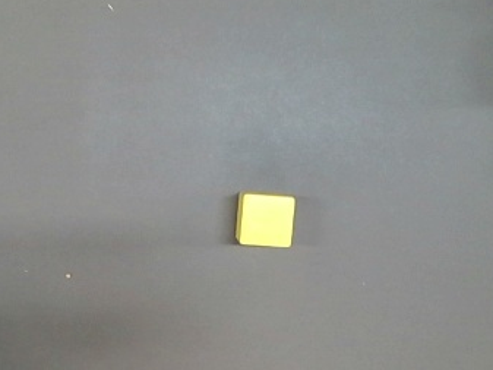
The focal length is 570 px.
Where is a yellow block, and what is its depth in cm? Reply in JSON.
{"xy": [264, 215], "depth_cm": 54.2}
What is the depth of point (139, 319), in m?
0.606
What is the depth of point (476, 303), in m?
0.600
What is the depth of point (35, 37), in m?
0.562
